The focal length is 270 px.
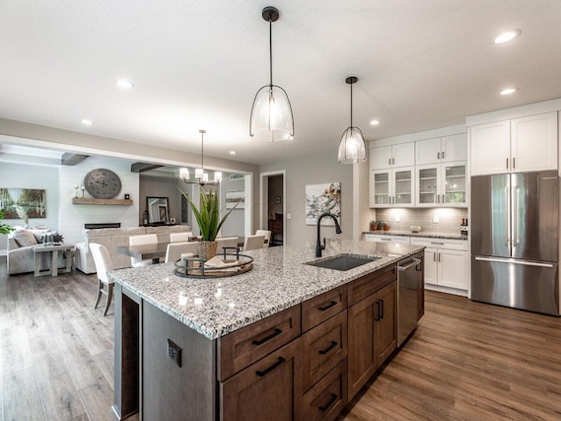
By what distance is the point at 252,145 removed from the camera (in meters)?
5.26

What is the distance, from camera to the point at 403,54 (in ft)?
7.24

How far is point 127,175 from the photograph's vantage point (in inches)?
344

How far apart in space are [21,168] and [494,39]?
10.7 metres

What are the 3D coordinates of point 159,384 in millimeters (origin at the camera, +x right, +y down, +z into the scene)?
(-561, 808, 1280)

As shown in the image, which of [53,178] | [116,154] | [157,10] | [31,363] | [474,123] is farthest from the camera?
[53,178]

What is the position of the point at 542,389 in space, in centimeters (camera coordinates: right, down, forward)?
(185, 126, 179)

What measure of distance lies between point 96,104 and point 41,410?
307 cm

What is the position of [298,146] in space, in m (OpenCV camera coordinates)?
(0.37, -1.28, 5.33)

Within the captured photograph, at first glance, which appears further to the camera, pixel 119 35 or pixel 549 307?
pixel 549 307

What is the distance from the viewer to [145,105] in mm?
3388

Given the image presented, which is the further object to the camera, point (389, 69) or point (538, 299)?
point (538, 299)

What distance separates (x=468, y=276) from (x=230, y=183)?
6.64 metres

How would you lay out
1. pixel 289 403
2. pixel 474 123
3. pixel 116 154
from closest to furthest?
pixel 289 403 < pixel 474 123 < pixel 116 154

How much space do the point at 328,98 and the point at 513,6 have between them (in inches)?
67.3

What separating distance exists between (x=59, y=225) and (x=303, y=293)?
8.77 m

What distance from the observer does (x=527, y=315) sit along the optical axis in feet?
9.99

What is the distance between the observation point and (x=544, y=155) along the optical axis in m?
3.11

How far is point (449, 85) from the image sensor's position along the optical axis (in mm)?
2722

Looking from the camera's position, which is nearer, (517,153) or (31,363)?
(31,363)

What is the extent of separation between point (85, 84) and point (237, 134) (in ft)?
6.99

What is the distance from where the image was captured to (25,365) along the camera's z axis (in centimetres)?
228

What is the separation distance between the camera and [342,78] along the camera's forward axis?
2.62 m
